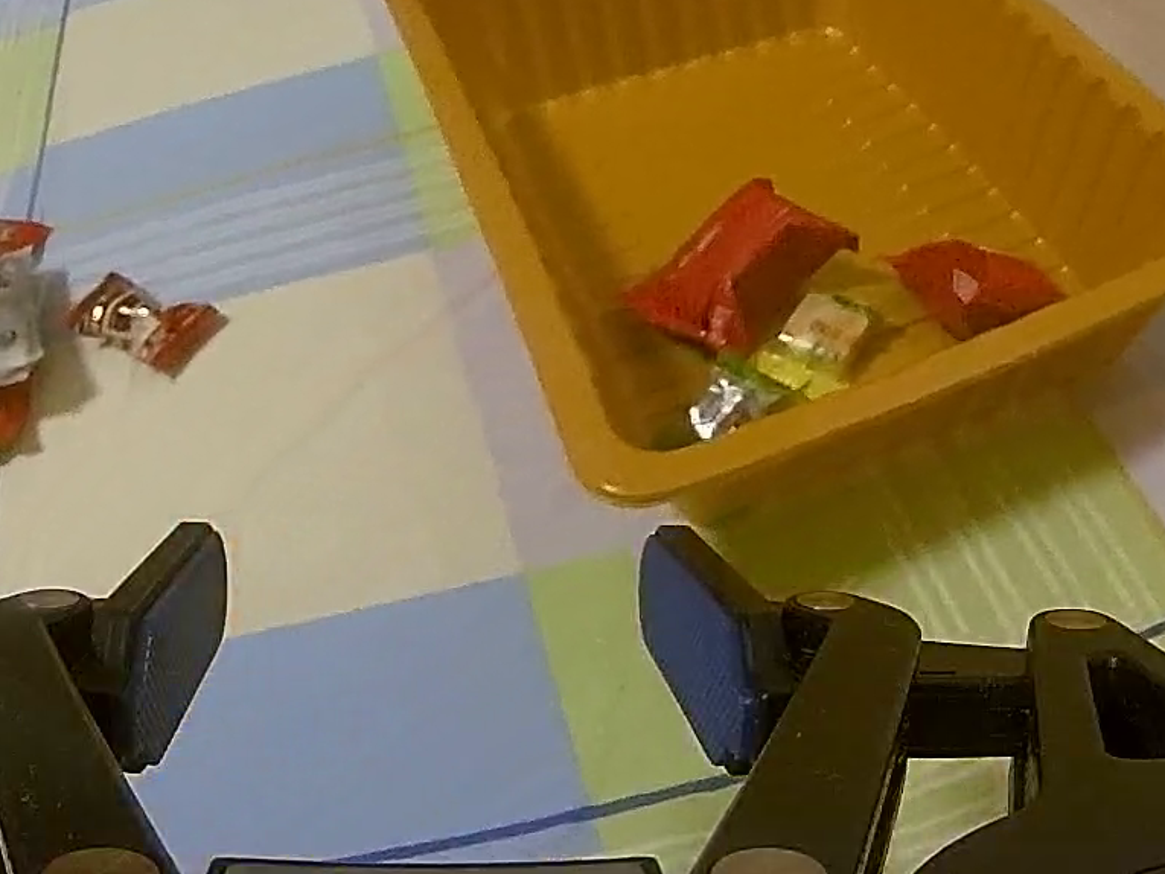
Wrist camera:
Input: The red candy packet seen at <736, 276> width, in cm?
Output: 3.9 centimetres
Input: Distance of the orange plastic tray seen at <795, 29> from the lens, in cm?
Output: 46.7 centimetres
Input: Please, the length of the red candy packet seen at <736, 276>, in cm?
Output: 5.7 centimetres
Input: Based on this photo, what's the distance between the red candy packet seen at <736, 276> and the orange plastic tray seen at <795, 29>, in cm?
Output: 18.1 centimetres
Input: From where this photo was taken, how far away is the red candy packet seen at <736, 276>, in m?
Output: 0.336 metres
